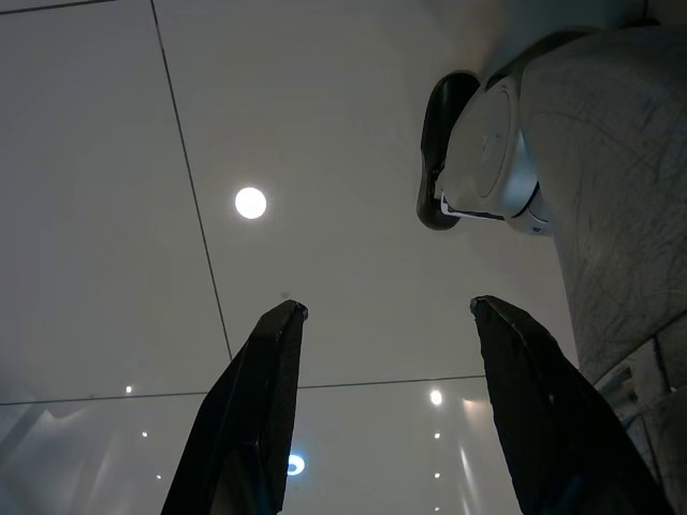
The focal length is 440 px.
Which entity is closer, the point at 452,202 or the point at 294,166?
the point at 452,202

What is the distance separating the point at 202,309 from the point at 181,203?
0.178 metres

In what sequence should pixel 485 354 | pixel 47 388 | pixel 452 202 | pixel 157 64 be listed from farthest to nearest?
pixel 47 388 → pixel 157 64 → pixel 452 202 → pixel 485 354

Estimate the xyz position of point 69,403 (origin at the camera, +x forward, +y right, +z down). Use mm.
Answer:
(823, -525, 277)

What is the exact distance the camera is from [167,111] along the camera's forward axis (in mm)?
579

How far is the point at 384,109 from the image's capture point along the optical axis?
571mm

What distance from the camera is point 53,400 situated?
822 millimetres

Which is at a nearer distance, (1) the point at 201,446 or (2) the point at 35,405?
(1) the point at 201,446

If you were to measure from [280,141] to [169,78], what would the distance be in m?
0.161

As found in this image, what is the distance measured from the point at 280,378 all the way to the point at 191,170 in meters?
0.587

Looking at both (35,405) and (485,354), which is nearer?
(485,354)

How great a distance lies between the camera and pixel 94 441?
2.781 feet

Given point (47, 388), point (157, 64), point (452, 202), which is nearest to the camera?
point (452, 202)

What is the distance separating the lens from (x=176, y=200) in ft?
2.074

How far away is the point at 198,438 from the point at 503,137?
21.0cm

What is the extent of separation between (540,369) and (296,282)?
61.4cm

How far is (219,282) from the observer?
0.685 m

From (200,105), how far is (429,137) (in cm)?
30.3

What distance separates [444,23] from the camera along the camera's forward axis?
528mm

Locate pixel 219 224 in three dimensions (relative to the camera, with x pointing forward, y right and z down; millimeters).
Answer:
(647, -189, -47)

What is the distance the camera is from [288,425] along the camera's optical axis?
0.087 metres

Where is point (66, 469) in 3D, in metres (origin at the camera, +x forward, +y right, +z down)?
(0.867, -0.558, 0.420)

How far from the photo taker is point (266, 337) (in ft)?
0.289
